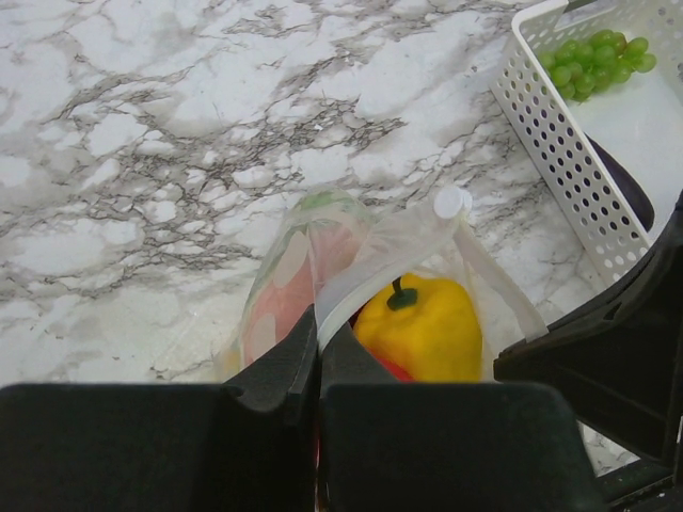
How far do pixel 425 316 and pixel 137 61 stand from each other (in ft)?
1.329

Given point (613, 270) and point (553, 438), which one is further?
point (613, 270)

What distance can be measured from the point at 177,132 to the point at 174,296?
0.539ft

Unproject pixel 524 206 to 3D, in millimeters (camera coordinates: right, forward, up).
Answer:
(181, 421, 55)

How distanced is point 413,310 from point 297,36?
1.162ft

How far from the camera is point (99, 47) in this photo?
1.415 feet

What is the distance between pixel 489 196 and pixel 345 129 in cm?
16.1

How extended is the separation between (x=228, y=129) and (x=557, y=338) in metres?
0.357

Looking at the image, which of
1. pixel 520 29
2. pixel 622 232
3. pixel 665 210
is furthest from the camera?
pixel 665 210

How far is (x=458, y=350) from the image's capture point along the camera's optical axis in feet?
0.768

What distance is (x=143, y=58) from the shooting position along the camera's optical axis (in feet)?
1.416

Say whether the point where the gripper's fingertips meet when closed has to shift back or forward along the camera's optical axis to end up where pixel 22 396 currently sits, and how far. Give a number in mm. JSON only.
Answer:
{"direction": "back", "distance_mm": 116}

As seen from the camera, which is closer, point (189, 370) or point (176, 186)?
point (189, 370)

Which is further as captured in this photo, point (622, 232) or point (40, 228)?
point (40, 228)

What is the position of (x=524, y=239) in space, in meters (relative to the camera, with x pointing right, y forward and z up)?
(0.178, 0.413, 0.022)

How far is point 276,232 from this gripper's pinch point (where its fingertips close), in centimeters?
26.2

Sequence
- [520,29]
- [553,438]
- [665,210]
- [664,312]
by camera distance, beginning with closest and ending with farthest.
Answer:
[553,438]
[664,312]
[520,29]
[665,210]

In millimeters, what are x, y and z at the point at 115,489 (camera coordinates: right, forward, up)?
(-16, 28, -16)

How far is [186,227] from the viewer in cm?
39.5

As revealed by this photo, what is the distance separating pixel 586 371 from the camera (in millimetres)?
184

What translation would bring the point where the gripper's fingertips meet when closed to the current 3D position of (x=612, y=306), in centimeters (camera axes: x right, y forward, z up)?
(11.6, 2.1, 0.0)

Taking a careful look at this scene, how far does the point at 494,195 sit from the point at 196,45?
0.349 meters

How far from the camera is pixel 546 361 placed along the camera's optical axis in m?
0.197

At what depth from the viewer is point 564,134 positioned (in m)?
0.369

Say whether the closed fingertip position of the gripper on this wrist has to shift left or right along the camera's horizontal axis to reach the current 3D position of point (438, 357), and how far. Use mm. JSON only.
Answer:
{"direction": "right", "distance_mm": 57}

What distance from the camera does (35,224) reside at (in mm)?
387

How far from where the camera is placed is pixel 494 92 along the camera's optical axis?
443 mm
